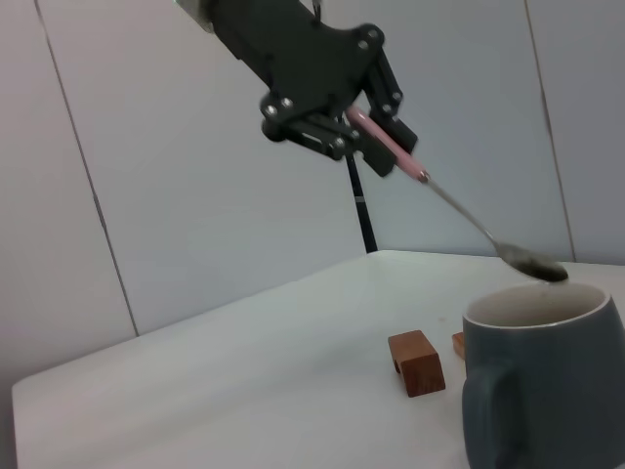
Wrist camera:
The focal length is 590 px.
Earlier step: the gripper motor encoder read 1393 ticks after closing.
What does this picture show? A dark robotic gripper holds a spoon with a pink handle over a blue-grey mug on a white table, with brown blocks nearby.
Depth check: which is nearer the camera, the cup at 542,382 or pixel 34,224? the cup at 542,382
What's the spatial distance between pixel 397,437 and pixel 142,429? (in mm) around 237 mm
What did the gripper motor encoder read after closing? 1393 ticks
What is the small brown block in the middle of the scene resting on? The brown block is on the white table.
